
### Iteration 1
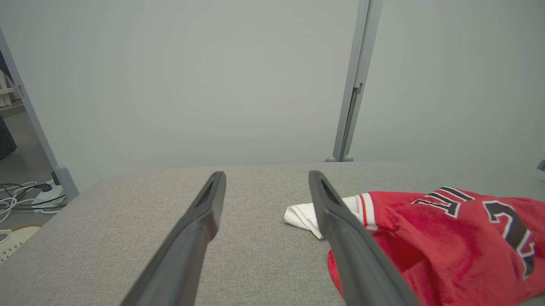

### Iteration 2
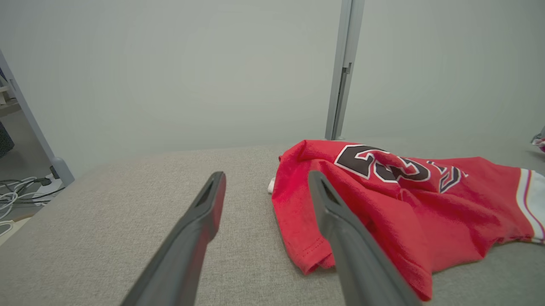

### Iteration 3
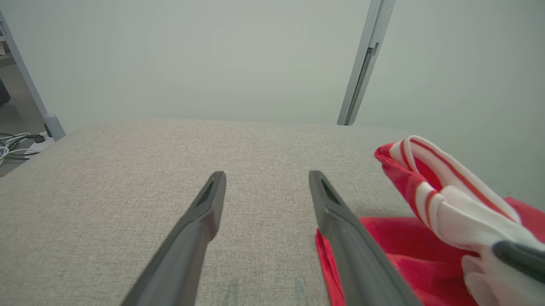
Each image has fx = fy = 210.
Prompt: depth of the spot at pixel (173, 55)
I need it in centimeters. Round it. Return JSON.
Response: {"answer_cm": 58}

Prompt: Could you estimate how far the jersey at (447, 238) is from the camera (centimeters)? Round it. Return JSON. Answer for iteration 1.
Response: {"answer_cm": 19}

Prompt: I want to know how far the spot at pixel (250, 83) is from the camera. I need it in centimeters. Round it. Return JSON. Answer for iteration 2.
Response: {"answer_cm": 66}

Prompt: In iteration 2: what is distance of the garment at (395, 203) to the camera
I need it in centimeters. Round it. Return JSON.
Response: {"answer_cm": 21}

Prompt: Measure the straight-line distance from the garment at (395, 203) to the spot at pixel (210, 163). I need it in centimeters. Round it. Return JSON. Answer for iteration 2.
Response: {"answer_cm": 30}

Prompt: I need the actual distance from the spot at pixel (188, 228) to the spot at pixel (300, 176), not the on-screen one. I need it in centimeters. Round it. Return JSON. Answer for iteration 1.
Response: {"answer_cm": 34}

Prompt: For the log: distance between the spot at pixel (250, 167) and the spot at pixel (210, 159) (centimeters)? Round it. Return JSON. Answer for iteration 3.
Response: {"answer_cm": 6}

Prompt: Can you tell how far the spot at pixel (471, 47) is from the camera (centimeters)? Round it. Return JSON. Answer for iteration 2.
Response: {"answer_cm": 67}

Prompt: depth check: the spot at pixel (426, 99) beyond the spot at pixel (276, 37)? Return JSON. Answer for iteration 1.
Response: {"answer": true}

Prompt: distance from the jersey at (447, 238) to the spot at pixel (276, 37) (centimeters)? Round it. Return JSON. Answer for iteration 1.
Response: {"answer_cm": 60}

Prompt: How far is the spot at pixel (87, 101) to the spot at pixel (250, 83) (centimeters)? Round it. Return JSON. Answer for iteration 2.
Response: {"answer_cm": 51}

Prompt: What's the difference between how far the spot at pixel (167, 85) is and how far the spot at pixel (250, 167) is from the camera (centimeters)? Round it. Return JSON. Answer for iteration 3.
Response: {"answer_cm": 36}

